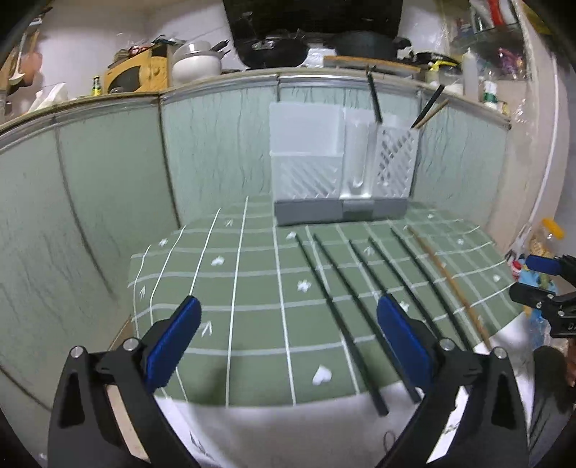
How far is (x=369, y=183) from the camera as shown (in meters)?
0.328

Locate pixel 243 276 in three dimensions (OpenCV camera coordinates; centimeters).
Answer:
(-4.9, 4.3, 24.3)

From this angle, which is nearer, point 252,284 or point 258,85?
point 252,284

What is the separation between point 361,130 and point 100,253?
69.6 cm

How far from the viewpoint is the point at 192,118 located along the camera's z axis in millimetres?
635

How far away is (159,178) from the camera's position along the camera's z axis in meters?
0.718

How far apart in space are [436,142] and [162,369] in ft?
2.639

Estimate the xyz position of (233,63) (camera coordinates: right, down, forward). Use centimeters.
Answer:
(-31.4, -100.8, 95.5)

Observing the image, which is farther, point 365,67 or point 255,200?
point 365,67

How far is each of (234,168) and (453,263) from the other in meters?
0.689

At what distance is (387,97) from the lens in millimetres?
524

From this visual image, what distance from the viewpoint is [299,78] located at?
0.540 meters

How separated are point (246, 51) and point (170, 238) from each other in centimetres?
83.8

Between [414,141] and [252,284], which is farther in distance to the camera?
[414,141]

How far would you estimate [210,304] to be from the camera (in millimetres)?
207

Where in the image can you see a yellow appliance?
(138, 73)

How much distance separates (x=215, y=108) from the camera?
0.614m

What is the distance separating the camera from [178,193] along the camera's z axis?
2.631 ft
